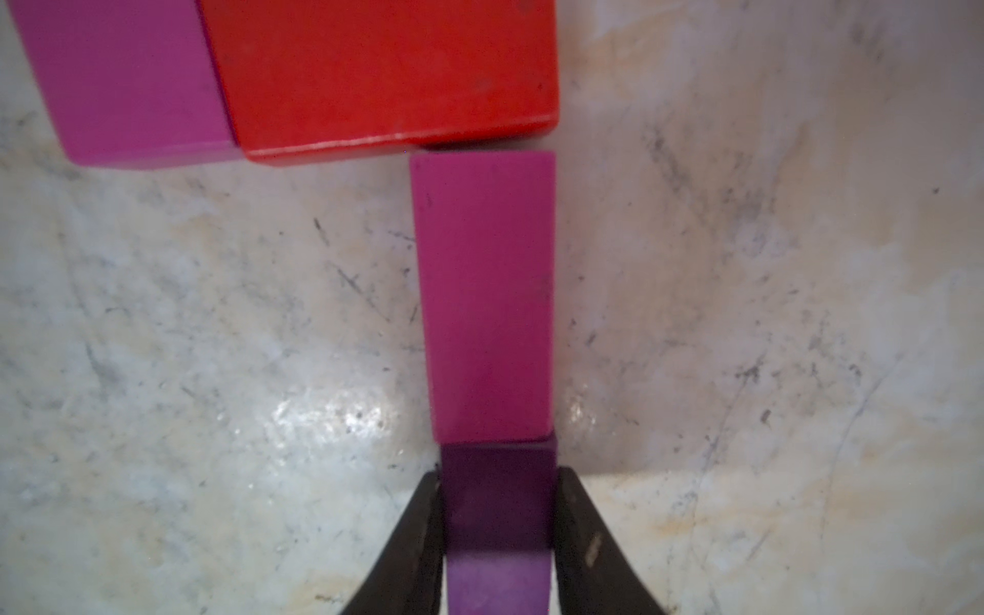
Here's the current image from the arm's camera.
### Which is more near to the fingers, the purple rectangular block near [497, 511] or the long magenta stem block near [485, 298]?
purple rectangular block

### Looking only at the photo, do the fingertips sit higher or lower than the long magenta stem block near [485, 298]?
lower

